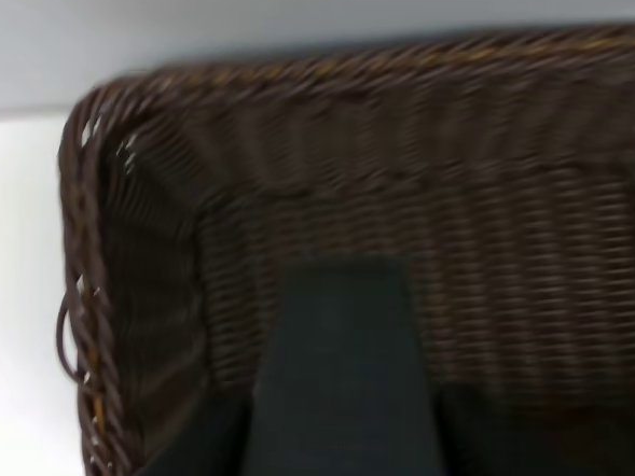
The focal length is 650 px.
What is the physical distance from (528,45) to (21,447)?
261 mm

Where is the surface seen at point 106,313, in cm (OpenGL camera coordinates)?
(-7.1, -2.5, -22.1)

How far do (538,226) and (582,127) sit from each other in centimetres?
4.9

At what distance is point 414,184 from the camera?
30.0 centimetres

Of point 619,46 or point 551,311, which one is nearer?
point 619,46

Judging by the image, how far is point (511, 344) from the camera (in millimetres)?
299

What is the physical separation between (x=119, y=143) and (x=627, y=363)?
0.794 ft

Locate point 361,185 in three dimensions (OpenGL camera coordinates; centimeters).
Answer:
(2.0, 2.4, -29.9)

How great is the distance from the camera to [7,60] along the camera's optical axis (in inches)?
10.76

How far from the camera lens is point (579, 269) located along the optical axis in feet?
0.99

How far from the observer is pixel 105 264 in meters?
0.22

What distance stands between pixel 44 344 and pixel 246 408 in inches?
8.29

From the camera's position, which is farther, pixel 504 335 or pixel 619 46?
pixel 504 335

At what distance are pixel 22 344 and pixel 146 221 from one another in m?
0.09

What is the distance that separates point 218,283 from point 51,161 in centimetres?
9.5

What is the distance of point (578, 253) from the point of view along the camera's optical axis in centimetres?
30.4

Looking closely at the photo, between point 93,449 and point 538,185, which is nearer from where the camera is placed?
point 93,449

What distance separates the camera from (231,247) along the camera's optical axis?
0.29 metres

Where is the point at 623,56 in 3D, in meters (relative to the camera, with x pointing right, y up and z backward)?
(0.108, 0.064, -0.233)

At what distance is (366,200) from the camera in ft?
0.98

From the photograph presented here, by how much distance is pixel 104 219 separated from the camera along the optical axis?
0.23 m
